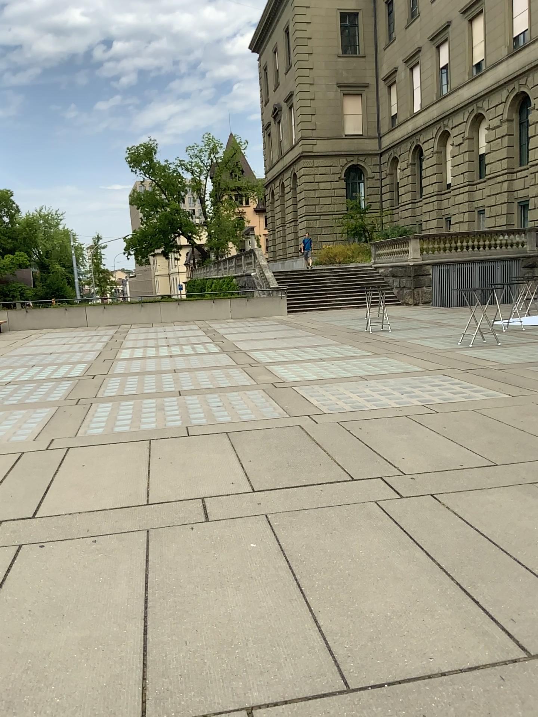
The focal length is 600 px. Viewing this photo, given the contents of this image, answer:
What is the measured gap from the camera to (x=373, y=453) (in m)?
4.94

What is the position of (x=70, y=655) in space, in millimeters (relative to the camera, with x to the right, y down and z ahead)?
(-823, 1230, 2453)

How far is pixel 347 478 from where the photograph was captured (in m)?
4.39

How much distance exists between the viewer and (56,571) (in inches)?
125

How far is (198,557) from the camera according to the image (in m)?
3.27

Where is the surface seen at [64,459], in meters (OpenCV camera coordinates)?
(-1.72, 0.86, 4.98)

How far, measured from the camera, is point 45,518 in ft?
12.7

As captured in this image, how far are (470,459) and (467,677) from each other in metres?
2.62

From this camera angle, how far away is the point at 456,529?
3.49 metres

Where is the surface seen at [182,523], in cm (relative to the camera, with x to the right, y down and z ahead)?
(-55, 105, 373)

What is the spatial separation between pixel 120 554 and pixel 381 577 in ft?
4.74

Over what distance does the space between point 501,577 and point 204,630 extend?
4.80 ft

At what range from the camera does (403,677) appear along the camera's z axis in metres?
2.23

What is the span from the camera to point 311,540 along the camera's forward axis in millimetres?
3418

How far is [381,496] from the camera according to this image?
13.3ft

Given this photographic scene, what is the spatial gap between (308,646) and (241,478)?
2092 millimetres
